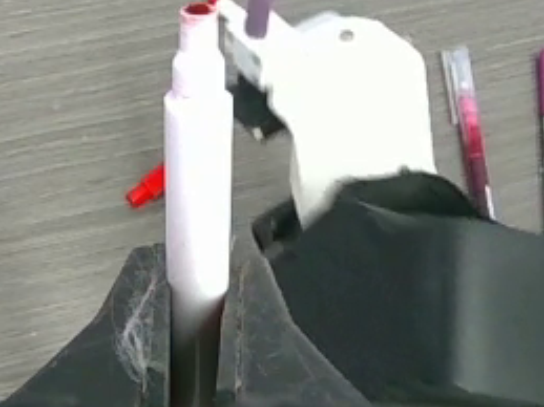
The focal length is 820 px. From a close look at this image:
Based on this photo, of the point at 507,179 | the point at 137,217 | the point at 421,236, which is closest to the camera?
the point at 421,236

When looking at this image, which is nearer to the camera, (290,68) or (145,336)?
(145,336)

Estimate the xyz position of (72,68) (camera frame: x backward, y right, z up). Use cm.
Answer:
(-42.7, -10.6, 7.2)

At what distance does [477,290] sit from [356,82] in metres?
0.121

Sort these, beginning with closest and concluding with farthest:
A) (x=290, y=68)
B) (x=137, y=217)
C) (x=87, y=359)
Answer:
(x=87, y=359), (x=290, y=68), (x=137, y=217)

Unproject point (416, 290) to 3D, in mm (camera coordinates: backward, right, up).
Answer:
(-170, 29, -17)

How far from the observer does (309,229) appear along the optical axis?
201mm

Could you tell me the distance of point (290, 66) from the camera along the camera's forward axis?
0.271 meters

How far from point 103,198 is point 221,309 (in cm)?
30.2

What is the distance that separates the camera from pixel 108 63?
433 millimetres

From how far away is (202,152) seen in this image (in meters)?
0.109

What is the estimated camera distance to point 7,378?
14.95 inches

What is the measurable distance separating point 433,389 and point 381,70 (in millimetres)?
145

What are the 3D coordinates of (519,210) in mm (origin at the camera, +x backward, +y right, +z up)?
(-465, 135, -3)

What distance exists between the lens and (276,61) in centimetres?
26.9

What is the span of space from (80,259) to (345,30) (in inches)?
7.40

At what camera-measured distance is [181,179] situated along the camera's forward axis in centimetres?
11.1

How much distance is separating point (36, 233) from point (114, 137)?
6.4 centimetres

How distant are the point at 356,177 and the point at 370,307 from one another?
109mm

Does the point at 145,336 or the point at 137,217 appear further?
the point at 137,217

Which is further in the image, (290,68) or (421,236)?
(290,68)

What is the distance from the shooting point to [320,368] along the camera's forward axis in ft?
0.309

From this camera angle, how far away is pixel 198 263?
118 millimetres
